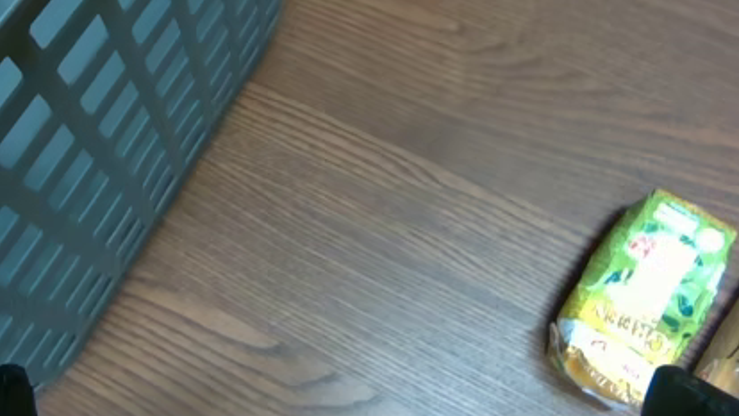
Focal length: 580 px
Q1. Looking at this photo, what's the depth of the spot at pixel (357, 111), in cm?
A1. 43.5 cm

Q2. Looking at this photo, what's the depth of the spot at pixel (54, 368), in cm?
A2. 33.4 cm

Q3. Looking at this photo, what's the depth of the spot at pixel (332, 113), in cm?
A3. 43.3 cm

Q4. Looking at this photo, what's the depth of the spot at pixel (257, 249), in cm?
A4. 39.5 cm

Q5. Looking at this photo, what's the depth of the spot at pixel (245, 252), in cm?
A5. 39.4 cm

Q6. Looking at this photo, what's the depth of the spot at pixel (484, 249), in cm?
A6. 40.7 cm

